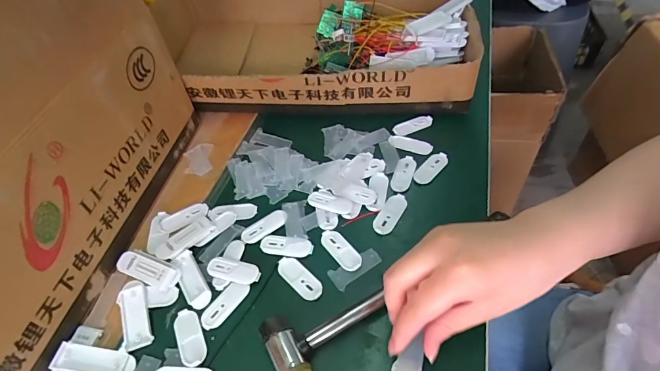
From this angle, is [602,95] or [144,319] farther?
[602,95]

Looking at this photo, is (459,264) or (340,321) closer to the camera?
(459,264)

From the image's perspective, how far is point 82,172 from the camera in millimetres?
301

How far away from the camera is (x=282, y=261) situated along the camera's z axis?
343mm

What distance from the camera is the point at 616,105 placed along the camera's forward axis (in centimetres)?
103.5

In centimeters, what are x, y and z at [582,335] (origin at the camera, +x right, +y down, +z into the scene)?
(28.4, 16.9, 41.9)

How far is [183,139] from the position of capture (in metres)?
0.44

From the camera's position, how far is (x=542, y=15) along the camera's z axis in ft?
3.57

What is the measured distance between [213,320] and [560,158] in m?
1.39

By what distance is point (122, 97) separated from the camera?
1.113 ft

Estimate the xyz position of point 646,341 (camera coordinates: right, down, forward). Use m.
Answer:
(0.214, 0.106, 0.252)

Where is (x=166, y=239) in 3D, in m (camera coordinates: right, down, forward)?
(-0.158, 0.052, 0.361)

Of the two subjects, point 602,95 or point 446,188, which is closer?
point 446,188

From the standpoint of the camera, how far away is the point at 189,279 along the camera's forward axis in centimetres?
33.6

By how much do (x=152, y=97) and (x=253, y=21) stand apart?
0.29m

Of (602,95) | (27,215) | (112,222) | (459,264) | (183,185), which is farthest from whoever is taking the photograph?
(602,95)

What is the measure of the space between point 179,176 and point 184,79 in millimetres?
114

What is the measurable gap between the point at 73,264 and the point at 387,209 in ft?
0.90

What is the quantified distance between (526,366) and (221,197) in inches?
16.33

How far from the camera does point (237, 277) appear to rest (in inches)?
12.99

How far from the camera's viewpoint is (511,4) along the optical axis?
106.5 centimetres

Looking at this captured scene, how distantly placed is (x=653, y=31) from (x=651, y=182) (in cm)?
93.4

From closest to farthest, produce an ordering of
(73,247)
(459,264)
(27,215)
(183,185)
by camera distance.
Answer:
(459,264), (27,215), (73,247), (183,185)
